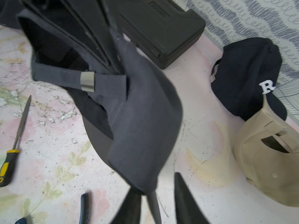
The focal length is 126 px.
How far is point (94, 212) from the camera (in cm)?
24.6
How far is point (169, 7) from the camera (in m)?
0.363
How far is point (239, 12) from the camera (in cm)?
36.5
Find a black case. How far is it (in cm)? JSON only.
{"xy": [163, 33], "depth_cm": 33.0}
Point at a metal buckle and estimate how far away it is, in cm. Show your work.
Position in the image: (87, 81)
Endpoints: (87, 91), (87, 71)
Span in the image = 91 - 71 = 20 px
Real span ≈ 1.5 cm
Depth = focal length · real span / span in the image = 126 · 1.5 / 20 = 9.4 cm
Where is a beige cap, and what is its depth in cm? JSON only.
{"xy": [279, 174], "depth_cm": 28.9}
